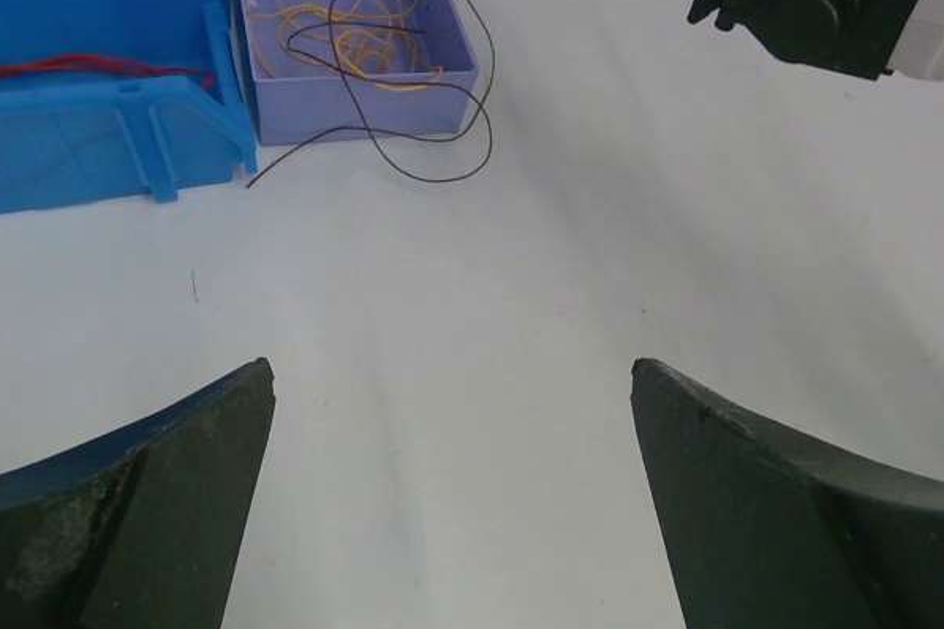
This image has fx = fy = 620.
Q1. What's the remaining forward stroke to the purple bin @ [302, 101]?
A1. The purple bin @ [302, 101] is 31.7 cm ahead.

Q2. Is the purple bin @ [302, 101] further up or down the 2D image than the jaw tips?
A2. In the 2D image, the purple bin @ [302, 101] appears further up.

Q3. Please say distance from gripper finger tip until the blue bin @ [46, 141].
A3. 34.4 cm away.

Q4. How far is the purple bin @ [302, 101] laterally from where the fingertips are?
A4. Just about 11.1 cm left.

